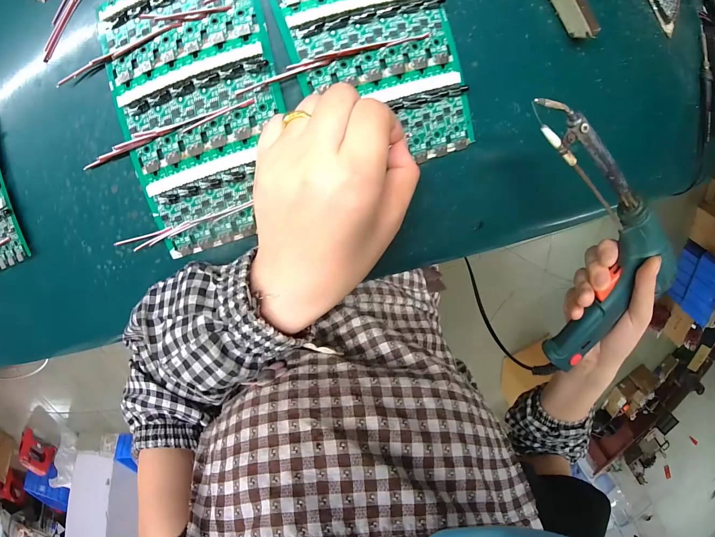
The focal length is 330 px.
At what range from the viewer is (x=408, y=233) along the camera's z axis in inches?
9.83

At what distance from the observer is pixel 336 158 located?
14.5cm

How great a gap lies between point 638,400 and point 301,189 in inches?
166.34

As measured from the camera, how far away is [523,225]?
0.894 ft

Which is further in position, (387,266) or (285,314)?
(387,266)

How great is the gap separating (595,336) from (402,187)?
7.81 inches

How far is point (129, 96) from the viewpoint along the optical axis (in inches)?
5.62

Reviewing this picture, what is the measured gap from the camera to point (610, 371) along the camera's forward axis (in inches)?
9.06

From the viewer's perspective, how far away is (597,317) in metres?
0.209

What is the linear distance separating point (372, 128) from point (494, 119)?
123mm

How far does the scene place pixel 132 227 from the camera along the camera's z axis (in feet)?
0.637

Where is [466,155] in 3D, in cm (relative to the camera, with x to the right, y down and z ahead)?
(8.1, -8.3, 22.5)

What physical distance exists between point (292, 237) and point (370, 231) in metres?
0.040

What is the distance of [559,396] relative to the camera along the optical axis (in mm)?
281

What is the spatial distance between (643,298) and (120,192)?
384mm

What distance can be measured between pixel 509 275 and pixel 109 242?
4.568ft

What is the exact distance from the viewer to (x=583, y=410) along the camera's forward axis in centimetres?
27.6

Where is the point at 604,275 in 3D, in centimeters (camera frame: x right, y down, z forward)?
(18.6, 0.8, 19.8)

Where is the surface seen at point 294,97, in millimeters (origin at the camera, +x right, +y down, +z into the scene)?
(-39, -104, 180)
